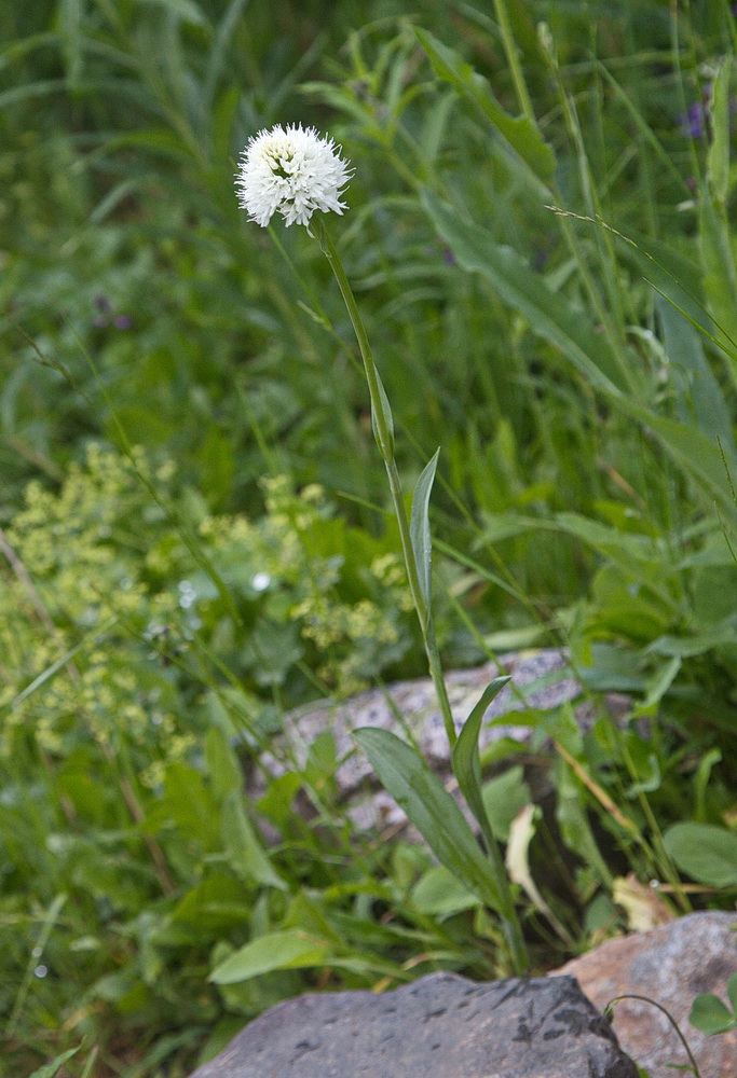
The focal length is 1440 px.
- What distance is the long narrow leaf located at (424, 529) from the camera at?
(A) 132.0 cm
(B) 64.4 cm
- (B) 64.4 cm
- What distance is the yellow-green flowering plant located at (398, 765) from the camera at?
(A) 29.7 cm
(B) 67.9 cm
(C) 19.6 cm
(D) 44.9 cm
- (B) 67.9 cm
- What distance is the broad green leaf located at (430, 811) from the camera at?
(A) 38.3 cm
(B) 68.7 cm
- (B) 68.7 cm
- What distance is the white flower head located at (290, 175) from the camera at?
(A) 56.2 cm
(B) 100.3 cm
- (A) 56.2 cm
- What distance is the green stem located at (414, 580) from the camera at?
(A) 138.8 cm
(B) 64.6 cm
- (B) 64.6 cm
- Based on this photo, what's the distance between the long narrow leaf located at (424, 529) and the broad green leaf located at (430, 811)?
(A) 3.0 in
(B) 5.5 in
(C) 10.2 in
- (B) 5.5 in
